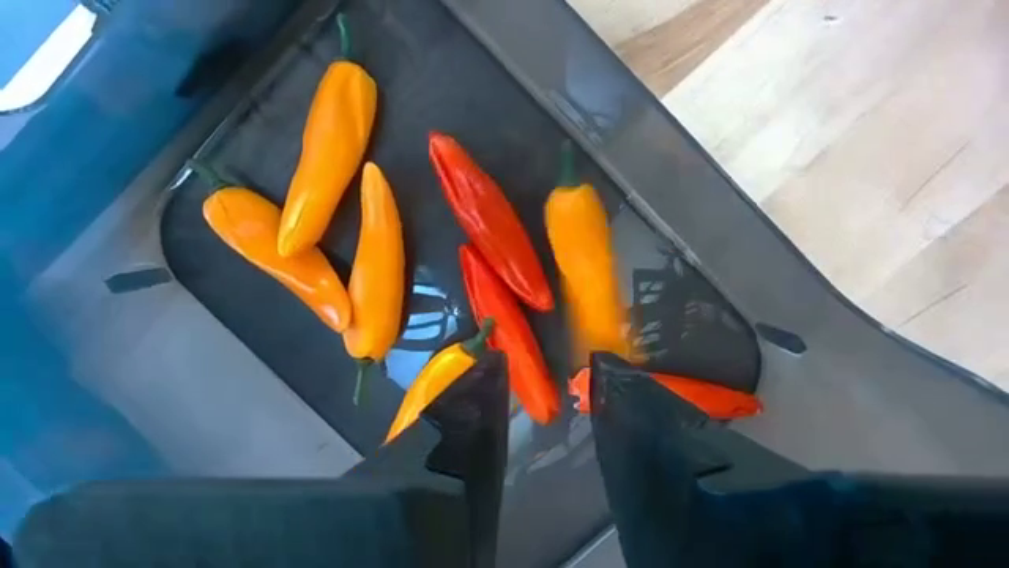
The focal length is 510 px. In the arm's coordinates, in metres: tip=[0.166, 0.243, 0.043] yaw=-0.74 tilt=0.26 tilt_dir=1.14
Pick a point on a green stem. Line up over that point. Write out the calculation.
Green stem: pixel (569, 175)
Where the gripper would land: (554, 334)
Offset right in the picture ≈ 0.004 m
Offset up in the picture ≈ 0.049 m
Picture right, in the arm's axes = (cos(yaw), sin(yaw)) = (cos(-0.74), sin(-0.74)) = (0.738, -0.674)
Picture up, in the arm's axes = (-sin(yaw), cos(yaw)) = (0.674, 0.738)
Move = offset right · picture right + offset up · picture up = 0.004 · (0.738, -0.674) + 0.049 · (0.674, 0.738) = (0.036, 0.033) m
New position = tip + move = (0.166, 0.243) + (0.036, 0.033) = (0.202, 0.276) m
Length of the move = √(0.036² + 0.033²) = 0.049 m
Lined up already (within 0.02 m)? 0.049 ≥ 0.02, so no
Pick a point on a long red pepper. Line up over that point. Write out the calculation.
Long red pepper: pixel (484, 212)
Where the gripper would land: (554, 334)
Offset right in the picture ≈ -0.020 m
Offset up in the picture ≈ 0.038 m
Picture right, in the arm's axes = (cos(yaw), sin(yaw)) = (cos(-0.74), sin(-0.74)) = (0.738, -0.674)
Picture up, in the arm's axes = (-sin(yaw), cos(yaw)) = (0.674, 0.738)
Move = offset right · picture right + offset up · picture up = -0.020 · (0.738, -0.674) + 0.038 · (0.674, 0.738) = (0.011, 0.042) m
New position = tip + move = (0.166, 0.243) + (0.011, 0.042) = (0.177, 0.285) m
Length of the move = √(0.011² + 0.042²) = 0.043 m
Lined up already (within 0.02 m)? 0.043 ≥ 0.02, so no
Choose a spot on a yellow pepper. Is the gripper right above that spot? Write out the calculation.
Yellow pepper: pixel (450, 363)
Where the gripper would land: (554, 334)
Offset right in the picture ≈ -0.031 m
Offset up in the picture ≈ -0.006 m
Picture right, in the arm's axes = (cos(yaw), sin(yaw)) = (cos(-0.74), sin(-0.74)) = (0.738, -0.674)
Picture up, in the arm's axes = (-sin(yaw), cos(yaw)) = (0.674, 0.738)
Move = offset right · picture right + offset up · picture up = -0.031 · (0.738, -0.674) + (-0.006) · (0.674, 0.738) = (-0.027, 0.016) m
New position = tip + move = (0.166, 0.243) + (-0.027, 0.016) = (0.139, 0.259) m
Length of the move = √((-0.027)² + 0.016²) = 0.031 m
Lined up (within 0.02 m)? 0.031 ≥ 0.02, so no
